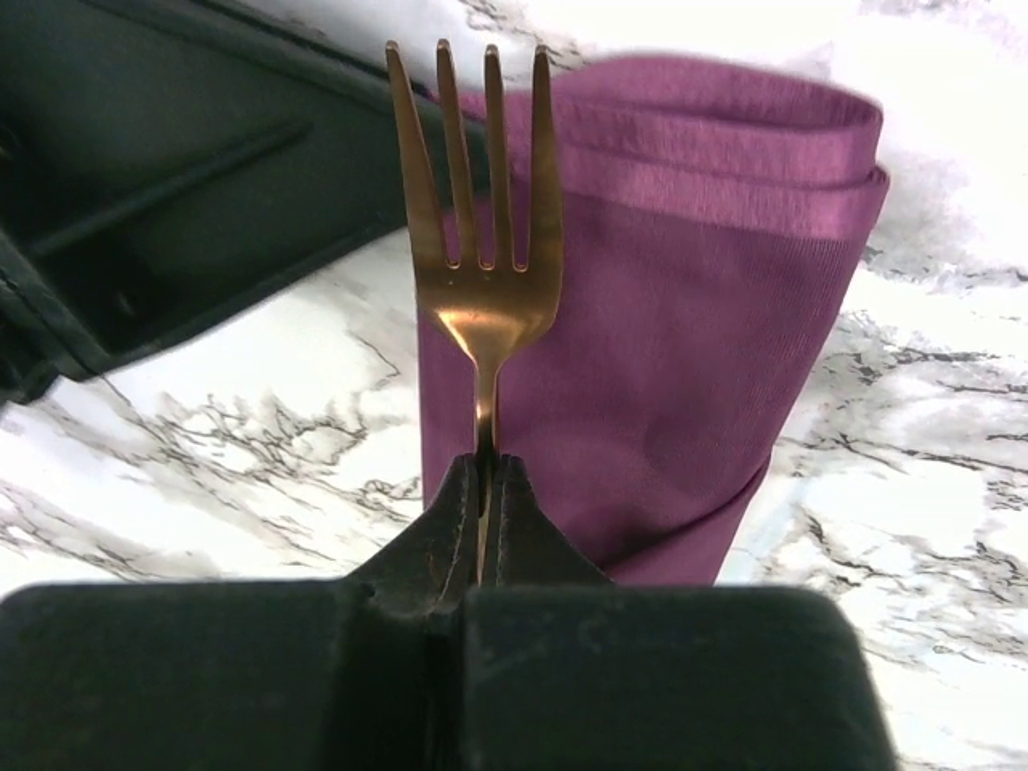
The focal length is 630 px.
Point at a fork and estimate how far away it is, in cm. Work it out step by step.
Position in the image: (493, 305)
Endpoints: (426, 313), (557, 300)
Size in the image = sqrt((557 - 426)^2 + (313 - 300)^2) = 132 px
True size ≈ 2.5 cm
Depth = focal length * true size / size in the image = 630 * 2.5 / 132 = 11.9 cm
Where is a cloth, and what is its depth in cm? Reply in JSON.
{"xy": [726, 185], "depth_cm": 12.0}
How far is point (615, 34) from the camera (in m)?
0.12
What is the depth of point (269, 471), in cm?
21.4
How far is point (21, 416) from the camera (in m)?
0.23
